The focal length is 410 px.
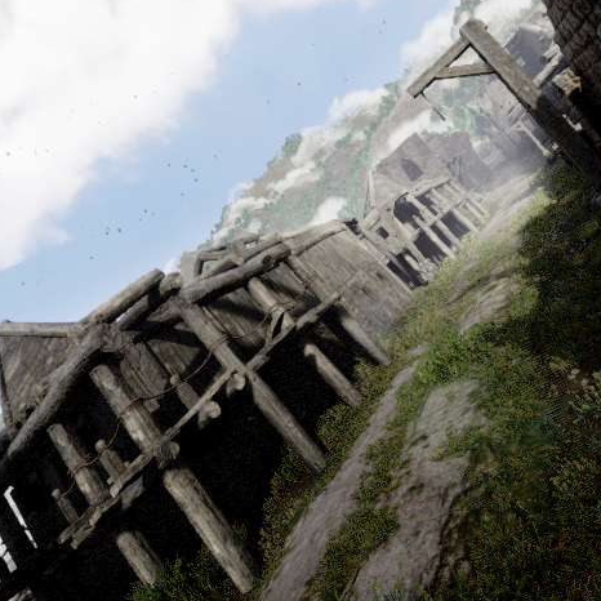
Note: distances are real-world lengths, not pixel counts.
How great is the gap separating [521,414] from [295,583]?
3492 mm

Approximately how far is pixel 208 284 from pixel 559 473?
7923mm

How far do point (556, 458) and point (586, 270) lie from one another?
4961 millimetres

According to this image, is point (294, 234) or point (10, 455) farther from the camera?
point (294, 234)

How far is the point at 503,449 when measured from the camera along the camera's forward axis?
186 inches

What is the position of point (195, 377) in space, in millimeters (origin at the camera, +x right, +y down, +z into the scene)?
(-2670, 1914, 11093)

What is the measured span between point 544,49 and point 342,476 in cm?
3713

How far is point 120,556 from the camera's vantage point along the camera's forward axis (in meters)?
13.2

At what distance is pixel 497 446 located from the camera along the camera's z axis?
483 centimetres

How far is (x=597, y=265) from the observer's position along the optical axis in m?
7.26

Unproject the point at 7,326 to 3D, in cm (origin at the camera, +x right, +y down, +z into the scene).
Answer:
(-883, 71, 1322)

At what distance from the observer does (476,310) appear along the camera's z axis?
32.3 feet

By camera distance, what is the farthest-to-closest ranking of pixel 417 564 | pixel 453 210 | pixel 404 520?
pixel 453 210 > pixel 404 520 > pixel 417 564

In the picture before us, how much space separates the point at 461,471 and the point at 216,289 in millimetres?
6918

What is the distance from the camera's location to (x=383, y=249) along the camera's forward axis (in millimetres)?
23755

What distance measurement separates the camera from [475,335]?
25.5 feet

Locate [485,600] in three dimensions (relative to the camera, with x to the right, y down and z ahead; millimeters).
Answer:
(1458, 2317, 3385)

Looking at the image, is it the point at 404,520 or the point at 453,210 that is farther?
the point at 453,210

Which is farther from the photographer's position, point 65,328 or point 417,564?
point 65,328

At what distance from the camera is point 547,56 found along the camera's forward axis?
18.2 metres

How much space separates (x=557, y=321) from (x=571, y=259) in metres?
2.67

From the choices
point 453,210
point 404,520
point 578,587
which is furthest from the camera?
point 453,210

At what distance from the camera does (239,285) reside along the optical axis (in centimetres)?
1087
